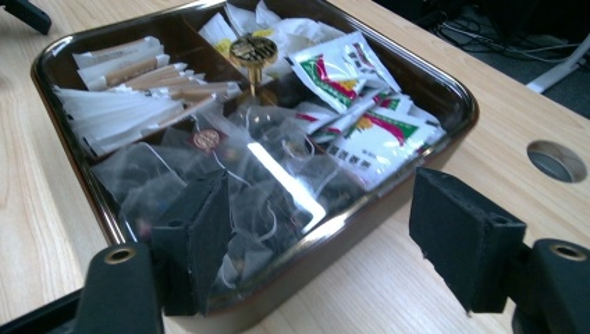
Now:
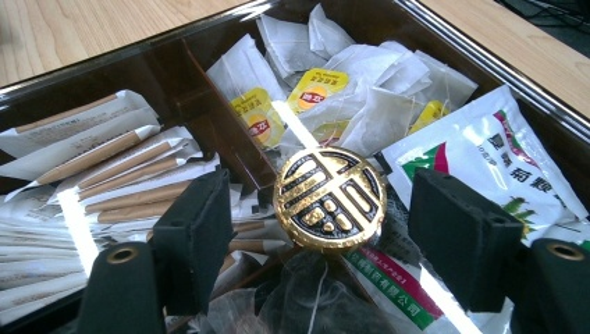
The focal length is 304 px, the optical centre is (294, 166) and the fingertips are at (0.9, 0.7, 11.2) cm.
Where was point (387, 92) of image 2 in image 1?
[295, 35]
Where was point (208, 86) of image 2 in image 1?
[198, 40]
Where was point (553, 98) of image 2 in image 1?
[384, 37]
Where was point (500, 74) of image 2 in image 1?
[357, 27]
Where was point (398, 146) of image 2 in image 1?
[297, 54]
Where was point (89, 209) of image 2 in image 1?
[133, 88]
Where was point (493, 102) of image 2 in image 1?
[352, 38]
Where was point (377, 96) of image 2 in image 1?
[290, 38]
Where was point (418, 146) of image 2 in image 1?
[308, 54]
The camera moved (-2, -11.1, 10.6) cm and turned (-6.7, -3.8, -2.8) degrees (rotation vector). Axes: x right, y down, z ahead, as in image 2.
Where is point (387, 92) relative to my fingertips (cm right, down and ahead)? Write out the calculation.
Same point in image 1: (295, 35)
Lens distortion: small
Corrected for the turn = (295, 35) rotated by (6.7, 3.8, 2.8) degrees = (324, -9)
Shift in y = -9 - 92 = -101 px
Pixels from centre = -9 - 166 = -175 px
Depth = (focal length × move down - pixels from centre × move ahead) / shift = (304 × (-11.1) - (-175) × 10.6) / (-101) = (-3374.4 - (-1855)) / (-101) = -1519.4 / (-101) = 15.0 cm
Right of the camera = (x - centre x) × depth / focal length = (387 - 294) × 15.0 / 304 = 4.6 cm
Down from the camera = (y - centre y) × depth / focal length = (92 - 166) × 15.0 / 304 = -3.7 cm
From the fingertips = (right, down, depth) - fingertips = (4.6, -3.7, 15.0) - (0.9, 0.7, 11.2) = (3.7, -4.4, 3.8) cm
Between the fingers? no
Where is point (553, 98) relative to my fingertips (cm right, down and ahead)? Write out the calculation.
Same point in image 1: (384, 37)
Lens distortion: small
Corrected for the turn = (384, 37) rotated by (6.7, 3.8, 2.8) degrees = (420, -6)
Shift in x = 420 - 553 = -133 px
Pixels from centre = 420 - 294 = 126 px
Depth = (focal length × move right - pixels from centre × move ahead) / shift = (304 × (-2) - 126 × 10.6) / (-133) = (-608 - 1335.6) / (-133) = -1943.6 / (-133) = 14.6 cm
Right of the camera ≈ 12.6 cm
Down from the camera ≈ -3.4 cm
From the fingertips = (right, down, depth) - fingertips = (12.6, -3.4, 14.6) - (0.9, 0.7, 11.2) = (11.7, -4.1, 3.4) cm
Between the fingers? no
